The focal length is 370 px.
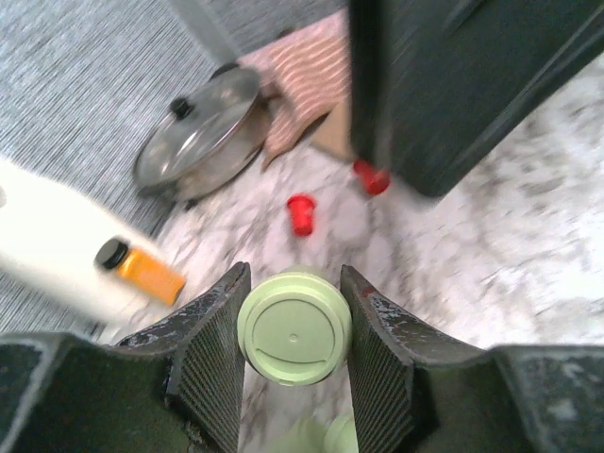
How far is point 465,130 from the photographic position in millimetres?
78

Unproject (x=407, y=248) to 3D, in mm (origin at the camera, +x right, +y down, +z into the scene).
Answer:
(99, 20, 348)

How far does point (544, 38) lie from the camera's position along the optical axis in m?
0.07

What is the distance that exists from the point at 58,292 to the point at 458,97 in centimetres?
51.3

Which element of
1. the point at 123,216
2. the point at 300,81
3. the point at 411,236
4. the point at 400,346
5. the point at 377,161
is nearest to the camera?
the point at 400,346

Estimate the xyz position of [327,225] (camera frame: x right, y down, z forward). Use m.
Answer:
(0.030, -0.003, 0.424)

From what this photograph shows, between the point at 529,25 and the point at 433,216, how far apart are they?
297 mm

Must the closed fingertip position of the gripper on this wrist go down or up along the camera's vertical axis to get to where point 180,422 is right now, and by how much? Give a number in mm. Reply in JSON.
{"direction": "down", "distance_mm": 18}

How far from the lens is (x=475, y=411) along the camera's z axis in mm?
40

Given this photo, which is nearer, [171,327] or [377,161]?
[171,327]

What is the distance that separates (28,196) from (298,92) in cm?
36.1

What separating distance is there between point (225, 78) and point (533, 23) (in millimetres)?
664

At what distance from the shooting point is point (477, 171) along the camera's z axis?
361 millimetres

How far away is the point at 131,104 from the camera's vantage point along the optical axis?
26.71 inches

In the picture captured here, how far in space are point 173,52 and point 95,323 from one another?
0.55 meters

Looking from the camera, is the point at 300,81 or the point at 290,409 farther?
the point at 300,81

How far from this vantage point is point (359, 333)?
0.337 ft

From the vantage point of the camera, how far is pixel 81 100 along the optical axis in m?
0.61

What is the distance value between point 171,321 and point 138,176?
0.59 m

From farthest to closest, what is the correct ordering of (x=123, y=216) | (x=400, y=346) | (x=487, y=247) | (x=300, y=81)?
(x=123, y=216)
(x=300, y=81)
(x=487, y=247)
(x=400, y=346)

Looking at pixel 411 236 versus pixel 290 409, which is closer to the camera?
pixel 290 409

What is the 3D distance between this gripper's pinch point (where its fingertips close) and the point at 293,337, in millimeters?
42

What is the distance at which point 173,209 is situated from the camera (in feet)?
2.13

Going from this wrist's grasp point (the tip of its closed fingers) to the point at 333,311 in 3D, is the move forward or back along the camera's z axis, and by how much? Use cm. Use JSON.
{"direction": "back", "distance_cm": 4.0}

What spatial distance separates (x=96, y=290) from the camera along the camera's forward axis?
458mm

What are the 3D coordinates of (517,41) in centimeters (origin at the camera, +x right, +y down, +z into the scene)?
(4.2, -3.7, 7.2)

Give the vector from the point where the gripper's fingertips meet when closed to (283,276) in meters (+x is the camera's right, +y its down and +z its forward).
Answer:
(0.001, -0.003, -0.036)
